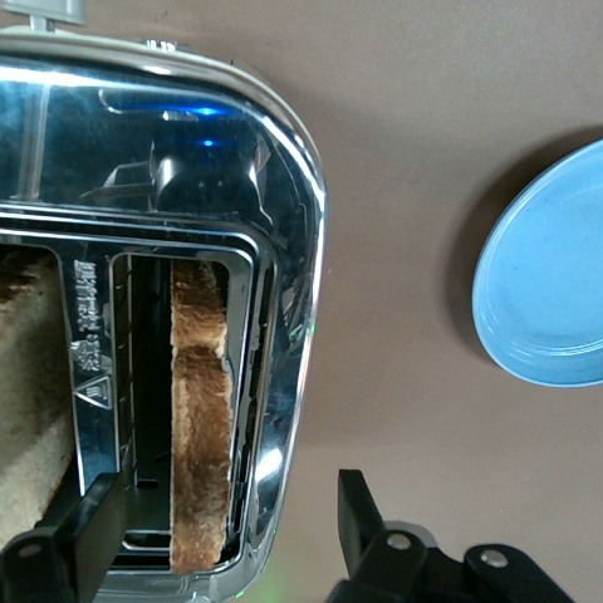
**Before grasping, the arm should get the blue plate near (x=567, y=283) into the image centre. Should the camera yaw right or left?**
right

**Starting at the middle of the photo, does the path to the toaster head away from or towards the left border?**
towards

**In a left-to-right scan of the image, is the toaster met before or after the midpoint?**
before

